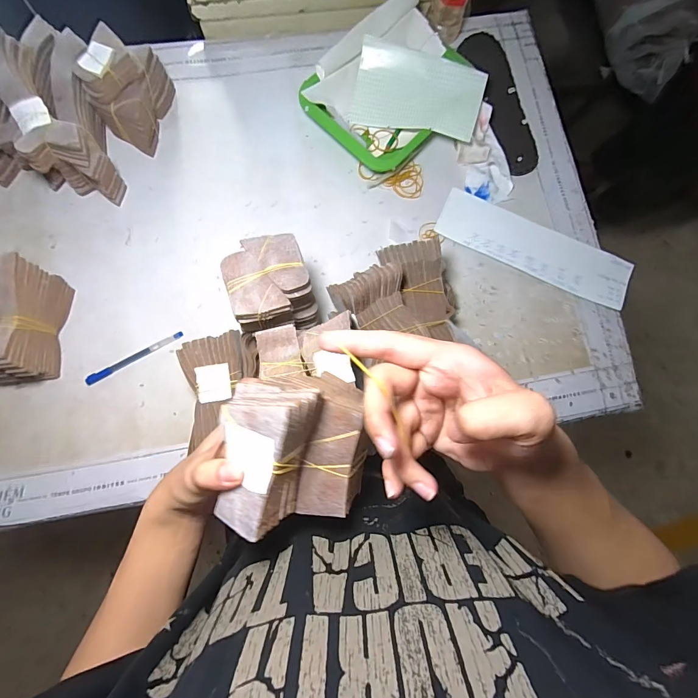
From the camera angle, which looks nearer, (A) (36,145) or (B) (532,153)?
(A) (36,145)

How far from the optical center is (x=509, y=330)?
1.905 ft

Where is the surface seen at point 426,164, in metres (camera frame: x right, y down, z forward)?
(0.131, -0.313, 0.618)

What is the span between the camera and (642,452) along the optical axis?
58.63 inches

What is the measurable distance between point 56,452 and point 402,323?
507mm

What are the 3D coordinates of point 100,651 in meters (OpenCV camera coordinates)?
(-0.200, 0.244, 0.294)

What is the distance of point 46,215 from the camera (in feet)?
1.842

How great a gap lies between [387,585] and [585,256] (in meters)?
0.596

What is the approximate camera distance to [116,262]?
549 mm

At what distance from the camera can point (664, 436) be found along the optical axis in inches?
62.70

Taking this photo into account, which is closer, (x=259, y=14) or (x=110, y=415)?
(x=110, y=415)

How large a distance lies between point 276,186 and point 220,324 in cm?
24.1

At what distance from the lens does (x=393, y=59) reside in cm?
59.6

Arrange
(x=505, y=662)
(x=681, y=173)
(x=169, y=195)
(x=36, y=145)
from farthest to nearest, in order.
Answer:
(x=681, y=173) → (x=169, y=195) → (x=36, y=145) → (x=505, y=662)

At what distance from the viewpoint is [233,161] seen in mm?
589

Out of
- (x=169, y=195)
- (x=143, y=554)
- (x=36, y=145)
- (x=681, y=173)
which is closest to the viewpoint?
(x=143, y=554)

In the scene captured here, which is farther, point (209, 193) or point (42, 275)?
point (209, 193)

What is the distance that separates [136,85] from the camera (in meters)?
0.528

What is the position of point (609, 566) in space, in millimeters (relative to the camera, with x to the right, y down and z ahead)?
(203, 169, 284)

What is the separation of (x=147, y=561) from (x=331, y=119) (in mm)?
614

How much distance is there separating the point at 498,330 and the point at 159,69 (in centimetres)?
66.3

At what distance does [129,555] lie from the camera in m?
0.316

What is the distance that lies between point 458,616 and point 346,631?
0.224 ft
